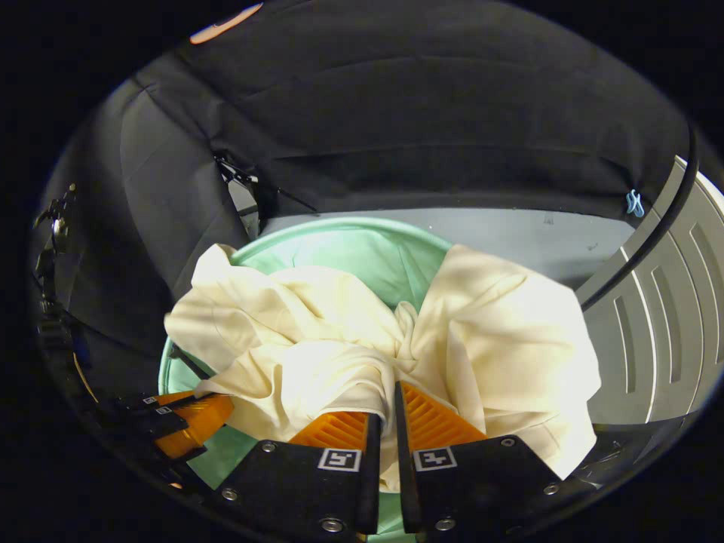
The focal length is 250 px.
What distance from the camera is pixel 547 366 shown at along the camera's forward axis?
0.112 metres

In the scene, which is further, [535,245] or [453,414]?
[535,245]

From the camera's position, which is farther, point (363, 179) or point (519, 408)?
point (363, 179)

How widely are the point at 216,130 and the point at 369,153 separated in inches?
24.38

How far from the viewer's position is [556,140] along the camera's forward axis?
48.6 cm

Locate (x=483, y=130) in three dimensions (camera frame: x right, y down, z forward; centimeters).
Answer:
(36.4, -50.8, 56.0)

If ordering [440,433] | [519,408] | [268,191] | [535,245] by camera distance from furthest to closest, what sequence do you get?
[268,191], [535,245], [519,408], [440,433]

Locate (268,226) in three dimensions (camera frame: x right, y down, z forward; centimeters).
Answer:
(-45.2, -24.6, 108.9)

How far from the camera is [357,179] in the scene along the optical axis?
0.852 meters

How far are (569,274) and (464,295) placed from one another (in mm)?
803

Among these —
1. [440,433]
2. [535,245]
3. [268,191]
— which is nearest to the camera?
[440,433]

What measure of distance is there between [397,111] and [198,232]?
0.759 meters

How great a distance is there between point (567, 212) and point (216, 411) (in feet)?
4.052

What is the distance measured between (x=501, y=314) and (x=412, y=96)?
69.6cm

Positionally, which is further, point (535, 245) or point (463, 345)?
point (535, 245)

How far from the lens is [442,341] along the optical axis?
16.4cm

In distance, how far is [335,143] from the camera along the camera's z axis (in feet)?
2.312

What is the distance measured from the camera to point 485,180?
74.6 cm

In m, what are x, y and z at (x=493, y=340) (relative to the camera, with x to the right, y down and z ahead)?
(0.088, 0.053, 0.139)

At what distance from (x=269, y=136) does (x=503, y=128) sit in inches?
30.80

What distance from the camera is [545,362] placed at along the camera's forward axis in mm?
114

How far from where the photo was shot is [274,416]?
0.163 m

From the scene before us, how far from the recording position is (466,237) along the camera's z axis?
80.2cm
